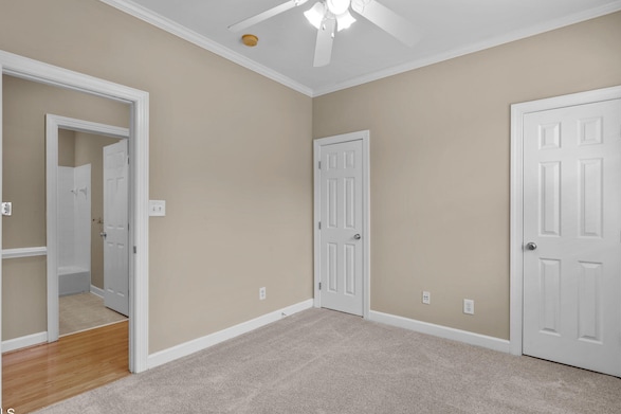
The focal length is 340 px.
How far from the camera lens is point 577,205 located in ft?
8.23

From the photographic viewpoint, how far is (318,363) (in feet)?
8.74

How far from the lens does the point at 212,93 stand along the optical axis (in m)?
3.09

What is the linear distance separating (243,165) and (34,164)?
195cm

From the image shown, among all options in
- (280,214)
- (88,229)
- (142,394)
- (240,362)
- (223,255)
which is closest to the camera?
(142,394)

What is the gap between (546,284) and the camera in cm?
265

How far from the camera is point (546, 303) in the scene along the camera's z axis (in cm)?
265

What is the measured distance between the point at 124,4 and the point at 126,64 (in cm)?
40

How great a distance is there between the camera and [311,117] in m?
4.24

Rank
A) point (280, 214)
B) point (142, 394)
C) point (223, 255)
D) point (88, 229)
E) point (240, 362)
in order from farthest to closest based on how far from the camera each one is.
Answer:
point (88, 229) → point (280, 214) → point (223, 255) → point (240, 362) → point (142, 394)

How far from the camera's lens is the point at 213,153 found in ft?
10.2

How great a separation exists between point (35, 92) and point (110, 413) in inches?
116

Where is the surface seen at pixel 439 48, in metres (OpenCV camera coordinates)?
(1.19, -1.46, 3.08)

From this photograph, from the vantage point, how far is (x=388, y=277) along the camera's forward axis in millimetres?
3562

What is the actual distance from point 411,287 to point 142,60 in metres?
3.11

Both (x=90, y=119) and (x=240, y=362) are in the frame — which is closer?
(x=240, y=362)

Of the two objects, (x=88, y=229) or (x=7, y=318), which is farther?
(x=88, y=229)

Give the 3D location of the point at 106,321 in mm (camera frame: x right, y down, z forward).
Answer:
(-2250, 1261, 3763)

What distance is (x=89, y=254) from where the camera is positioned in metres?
4.98

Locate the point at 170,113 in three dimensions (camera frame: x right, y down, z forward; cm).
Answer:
(-114, -76, 278)

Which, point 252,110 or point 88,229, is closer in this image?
point 252,110

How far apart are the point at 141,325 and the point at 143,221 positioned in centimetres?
78

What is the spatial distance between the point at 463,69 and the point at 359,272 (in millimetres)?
2300
